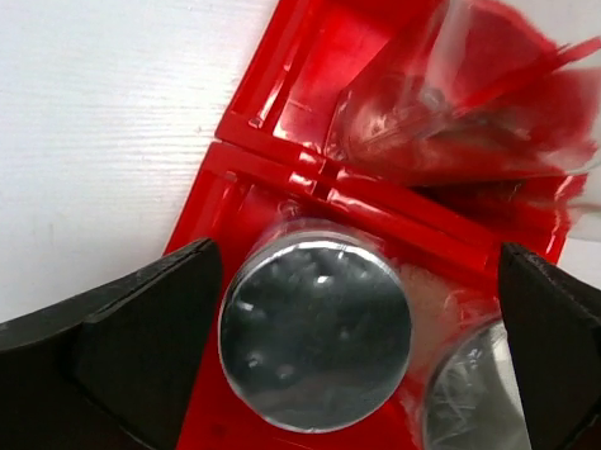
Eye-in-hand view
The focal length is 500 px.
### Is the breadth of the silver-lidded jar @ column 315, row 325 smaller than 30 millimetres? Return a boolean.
False

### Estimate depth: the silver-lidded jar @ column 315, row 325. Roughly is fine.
Its depth is about 6 inches.

